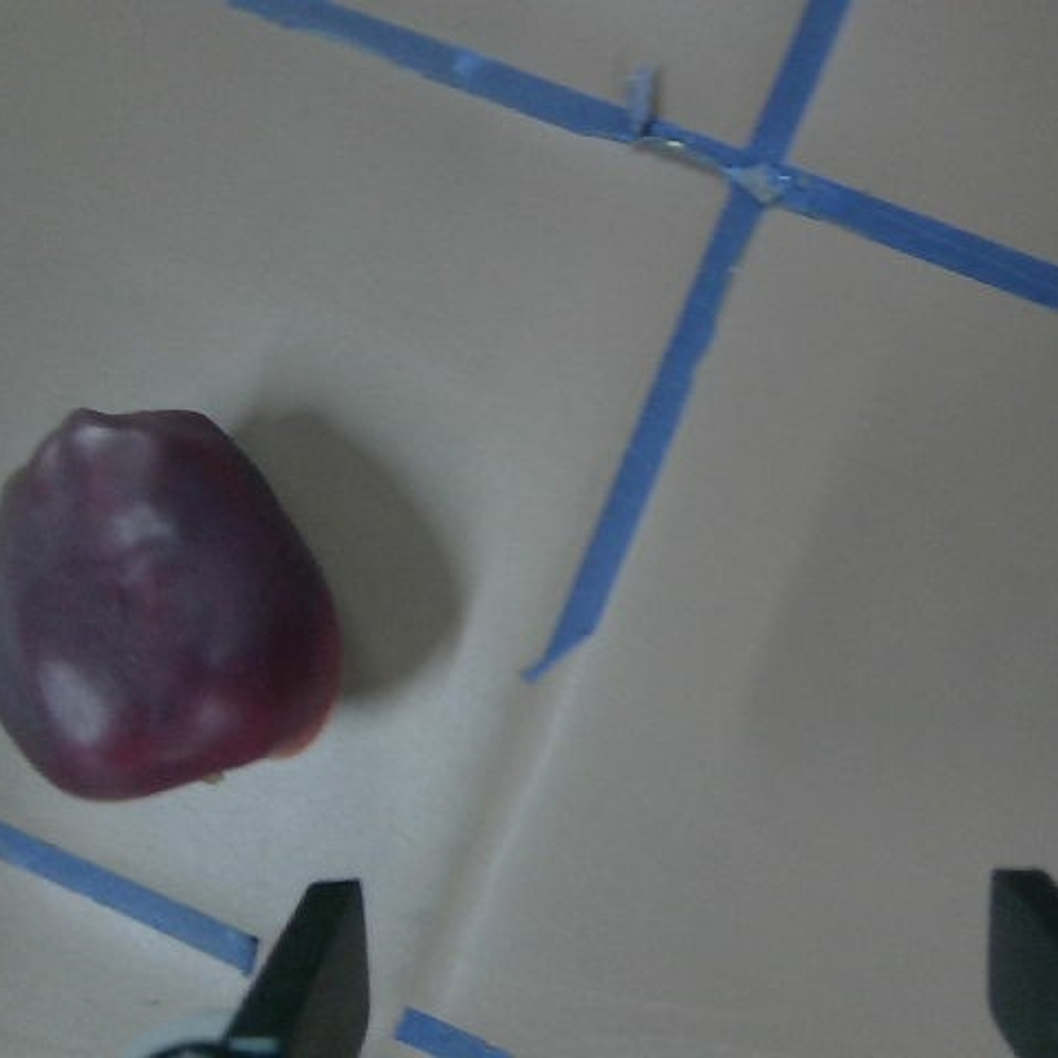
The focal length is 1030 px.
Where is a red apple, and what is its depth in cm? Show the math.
Pixel: (162, 638)
Endpoints: (89, 410), (198, 777)
Size in pixels = √((198 − 89)² + (777 − 410)²) = 383 px
Physical size ≈ 8.7 cm
Distance = focal length × physical size / size in pixels = 1030 × 8.7 / 383 = 23.4 cm
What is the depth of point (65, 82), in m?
0.268
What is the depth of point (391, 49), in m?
0.258
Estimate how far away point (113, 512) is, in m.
0.224
